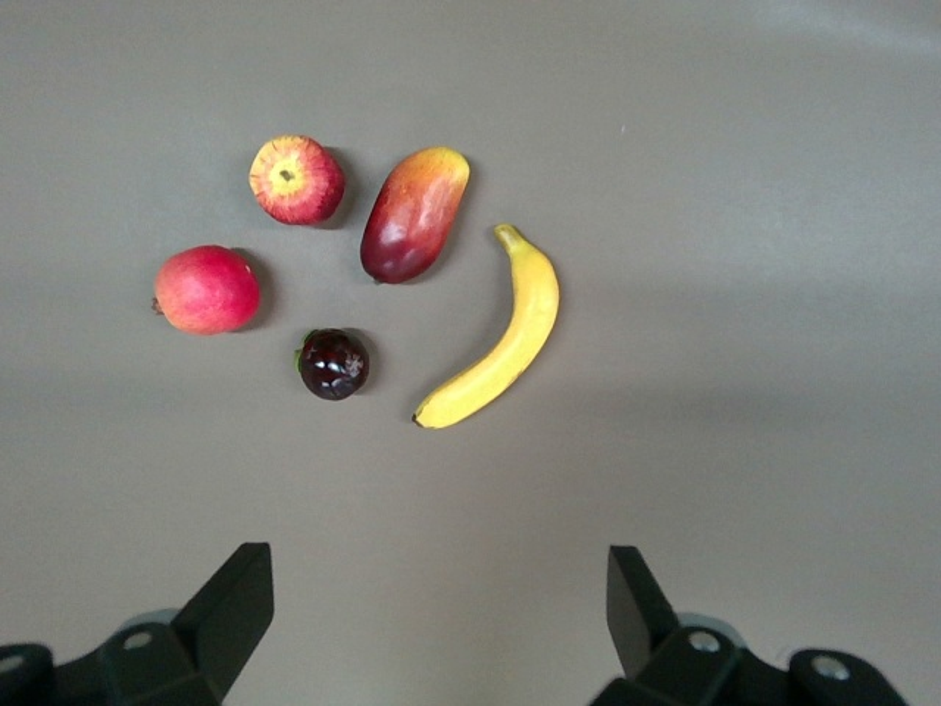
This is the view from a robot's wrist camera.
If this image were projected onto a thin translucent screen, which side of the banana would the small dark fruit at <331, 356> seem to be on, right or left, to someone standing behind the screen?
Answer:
Right
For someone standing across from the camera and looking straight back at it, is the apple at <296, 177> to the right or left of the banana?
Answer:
Right
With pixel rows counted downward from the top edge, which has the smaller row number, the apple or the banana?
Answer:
The apple
